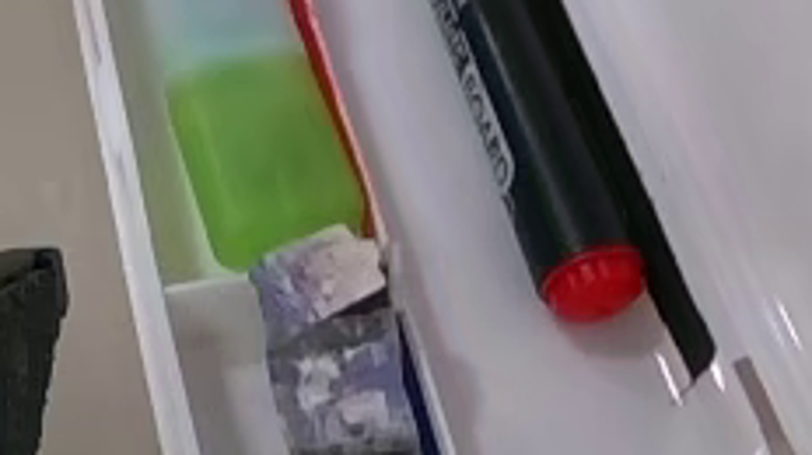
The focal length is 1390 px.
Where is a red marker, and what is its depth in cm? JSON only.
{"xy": [579, 253], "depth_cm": 23.2}
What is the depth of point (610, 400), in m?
0.23
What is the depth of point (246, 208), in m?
0.23
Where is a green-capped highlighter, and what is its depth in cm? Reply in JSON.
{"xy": [260, 148], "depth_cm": 23.7}
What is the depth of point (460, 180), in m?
0.26
